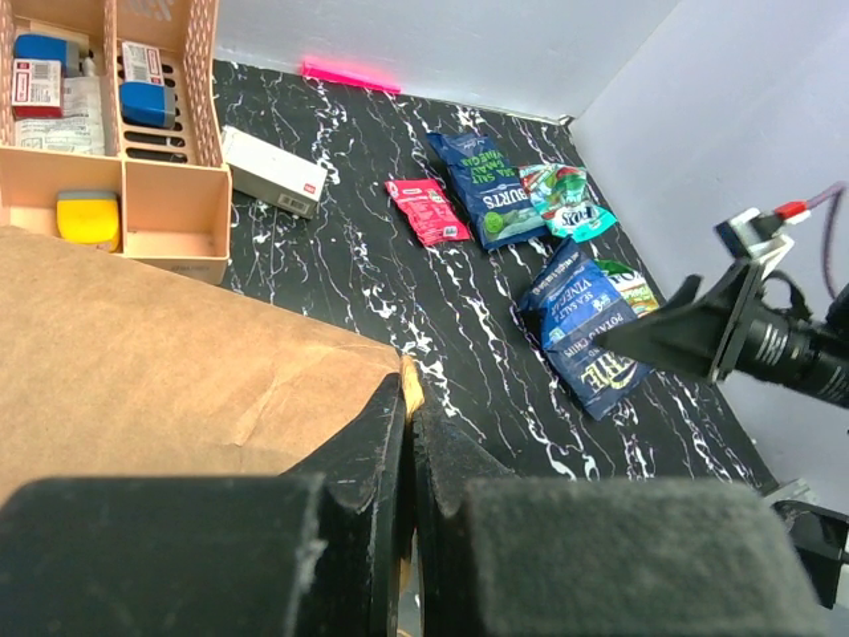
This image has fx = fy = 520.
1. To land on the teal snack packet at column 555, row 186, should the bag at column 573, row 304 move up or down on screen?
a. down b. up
b
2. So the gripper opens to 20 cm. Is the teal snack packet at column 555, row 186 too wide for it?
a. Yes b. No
b
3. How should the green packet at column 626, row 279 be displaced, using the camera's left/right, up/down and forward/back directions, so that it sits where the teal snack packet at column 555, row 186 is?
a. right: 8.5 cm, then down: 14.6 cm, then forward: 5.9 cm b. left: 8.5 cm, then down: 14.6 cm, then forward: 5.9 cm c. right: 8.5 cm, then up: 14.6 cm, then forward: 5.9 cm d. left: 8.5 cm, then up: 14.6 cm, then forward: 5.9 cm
d
